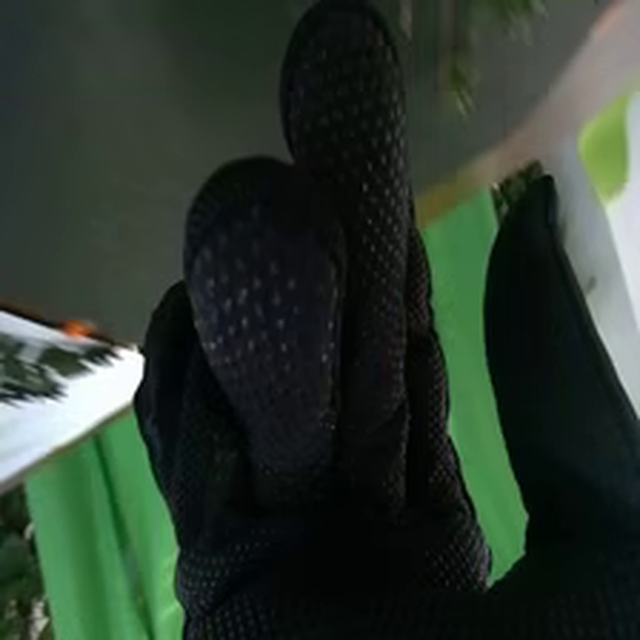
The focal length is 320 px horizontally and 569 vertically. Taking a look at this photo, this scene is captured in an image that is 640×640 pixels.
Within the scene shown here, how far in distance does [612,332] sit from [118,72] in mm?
3255

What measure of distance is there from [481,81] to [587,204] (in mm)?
2848

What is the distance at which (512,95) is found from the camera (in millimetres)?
288

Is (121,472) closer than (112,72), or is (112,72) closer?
(112,72)

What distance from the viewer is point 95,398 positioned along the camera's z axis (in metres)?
0.331

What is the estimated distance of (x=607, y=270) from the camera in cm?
237.3

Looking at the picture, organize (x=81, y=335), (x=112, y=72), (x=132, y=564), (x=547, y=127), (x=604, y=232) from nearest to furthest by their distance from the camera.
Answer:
1. (x=112, y=72)
2. (x=81, y=335)
3. (x=547, y=127)
4. (x=132, y=564)
5. (x=604, y=232)

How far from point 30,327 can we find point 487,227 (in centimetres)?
147.8

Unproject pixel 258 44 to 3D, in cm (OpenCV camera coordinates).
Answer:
(-2.6, -6.2, 12.9)

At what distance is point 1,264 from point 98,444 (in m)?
1.358

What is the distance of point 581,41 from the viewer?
27.7cm

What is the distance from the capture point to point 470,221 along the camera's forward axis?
135.5cm

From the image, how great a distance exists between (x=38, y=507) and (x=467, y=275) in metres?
1.745

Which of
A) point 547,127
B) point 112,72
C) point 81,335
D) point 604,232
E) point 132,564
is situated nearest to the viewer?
point 112,72

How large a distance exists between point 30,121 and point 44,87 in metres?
0.012

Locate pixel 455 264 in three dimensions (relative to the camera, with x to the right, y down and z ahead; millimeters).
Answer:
(546, -124, 1327)

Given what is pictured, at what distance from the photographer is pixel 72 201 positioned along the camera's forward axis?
141 mm

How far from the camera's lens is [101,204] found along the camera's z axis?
15.0 centimetres

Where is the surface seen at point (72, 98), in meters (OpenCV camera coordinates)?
(-0.087, -0.043, 0.111)

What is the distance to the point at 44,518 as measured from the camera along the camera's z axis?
120.5cm

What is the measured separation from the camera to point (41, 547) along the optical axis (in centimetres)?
119.3

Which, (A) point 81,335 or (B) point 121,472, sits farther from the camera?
(B) point 121,472

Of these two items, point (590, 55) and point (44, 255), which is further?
point (590, 55)
